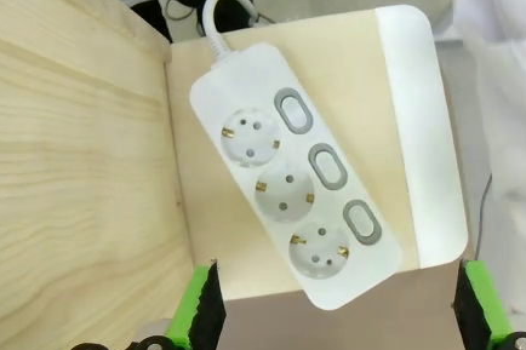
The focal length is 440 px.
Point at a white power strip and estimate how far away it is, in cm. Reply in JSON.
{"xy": [280, 150], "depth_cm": 28.4}
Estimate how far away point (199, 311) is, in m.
0.111
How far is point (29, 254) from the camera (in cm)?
12.3
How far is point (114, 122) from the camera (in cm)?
21.7
